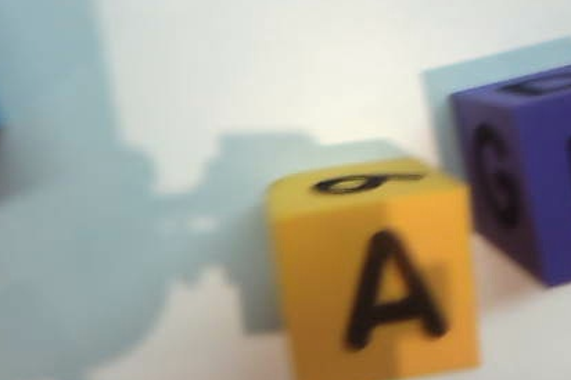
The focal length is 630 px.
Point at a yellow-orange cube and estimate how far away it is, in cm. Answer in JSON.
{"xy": [367, 236], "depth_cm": 15.2}
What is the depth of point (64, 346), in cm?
19.7
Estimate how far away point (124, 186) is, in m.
0.190
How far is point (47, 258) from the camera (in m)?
0.191
